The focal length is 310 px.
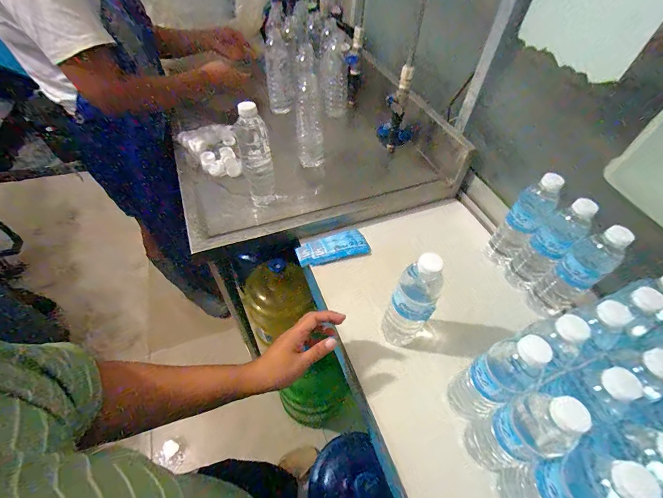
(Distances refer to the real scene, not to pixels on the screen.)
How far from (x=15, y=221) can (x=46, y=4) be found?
49.23 inches

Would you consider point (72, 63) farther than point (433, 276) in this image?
Yes

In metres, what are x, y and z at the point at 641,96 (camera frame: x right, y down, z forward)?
(0.425, -0.208, 0.430)

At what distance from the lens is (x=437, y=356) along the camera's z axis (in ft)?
1.753

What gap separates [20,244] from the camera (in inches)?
54.35

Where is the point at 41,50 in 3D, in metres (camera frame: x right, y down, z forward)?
(-0.581, -0.397, 0.630)

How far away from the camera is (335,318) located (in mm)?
453

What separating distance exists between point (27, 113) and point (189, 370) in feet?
2.643

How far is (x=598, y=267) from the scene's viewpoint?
480mm

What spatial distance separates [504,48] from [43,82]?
97.2cm

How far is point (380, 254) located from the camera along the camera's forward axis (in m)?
0.659

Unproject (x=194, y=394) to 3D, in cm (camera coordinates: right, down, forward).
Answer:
(-16.7, 17.8, 38.5)

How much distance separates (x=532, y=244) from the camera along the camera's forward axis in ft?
1.854

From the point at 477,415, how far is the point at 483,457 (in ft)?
0.172

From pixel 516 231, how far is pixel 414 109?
1.202ft

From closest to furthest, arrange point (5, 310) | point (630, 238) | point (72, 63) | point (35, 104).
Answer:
point (630, 238)
point (72, 63)
point (35, 104)
point (5, 310)

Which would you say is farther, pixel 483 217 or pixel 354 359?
pixel 483 217

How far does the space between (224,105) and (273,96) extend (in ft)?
0.537

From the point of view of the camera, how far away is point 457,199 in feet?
2.525

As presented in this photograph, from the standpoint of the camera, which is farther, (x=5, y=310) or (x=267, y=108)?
(x=5, y=310)

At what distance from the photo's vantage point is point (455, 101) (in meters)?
0.727

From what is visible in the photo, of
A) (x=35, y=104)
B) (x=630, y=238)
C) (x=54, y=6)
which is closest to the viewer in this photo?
(x=630, y=238)

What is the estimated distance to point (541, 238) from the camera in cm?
55.3
